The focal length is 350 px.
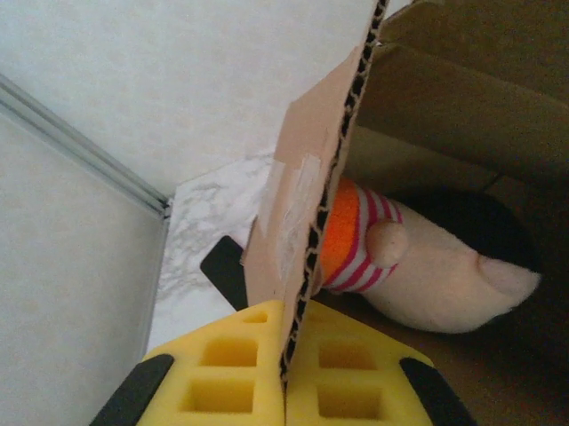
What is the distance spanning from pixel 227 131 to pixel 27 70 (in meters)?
0.306

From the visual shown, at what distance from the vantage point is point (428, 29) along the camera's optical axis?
0.380 feet

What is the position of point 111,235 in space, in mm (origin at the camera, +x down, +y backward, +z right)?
(44, -637, -316)

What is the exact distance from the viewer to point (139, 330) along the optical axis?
23.88 inches

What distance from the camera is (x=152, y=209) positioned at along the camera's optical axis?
2.451 ft

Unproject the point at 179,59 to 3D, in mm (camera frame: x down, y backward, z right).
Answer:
(-220, -501, -151)

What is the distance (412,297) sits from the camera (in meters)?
0.210

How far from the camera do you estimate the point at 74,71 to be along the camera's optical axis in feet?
1.674

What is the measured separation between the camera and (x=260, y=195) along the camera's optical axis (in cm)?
59.3

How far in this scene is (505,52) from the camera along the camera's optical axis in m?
0.121

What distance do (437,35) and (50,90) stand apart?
60.3 centimetres

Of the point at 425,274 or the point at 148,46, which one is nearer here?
the point at 425,274

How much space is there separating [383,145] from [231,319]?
198mm

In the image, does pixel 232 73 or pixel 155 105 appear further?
pixel 155 105

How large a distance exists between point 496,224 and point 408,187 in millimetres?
71

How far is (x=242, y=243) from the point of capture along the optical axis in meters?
0.557

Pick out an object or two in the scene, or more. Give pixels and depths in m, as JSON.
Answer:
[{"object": "plush toy", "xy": [427, 284], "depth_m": 0.205}]

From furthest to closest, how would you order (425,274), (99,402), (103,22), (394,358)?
(99,402), (103,22), (425,274), (394,358)
